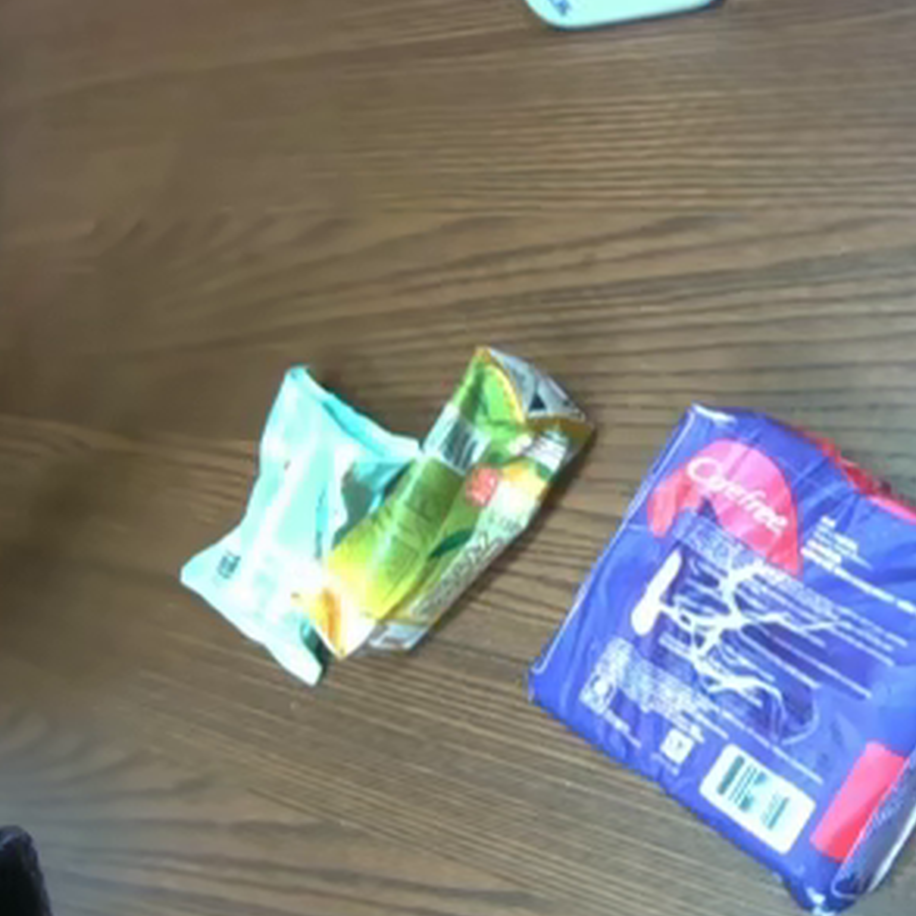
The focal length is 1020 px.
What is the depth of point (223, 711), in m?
0.491
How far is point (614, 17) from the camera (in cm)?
44.4
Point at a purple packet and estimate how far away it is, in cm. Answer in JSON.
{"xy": [780, 661], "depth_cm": 31.8}
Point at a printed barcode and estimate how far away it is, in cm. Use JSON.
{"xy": [745, 789], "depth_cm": 31.7}
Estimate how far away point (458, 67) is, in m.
0.489
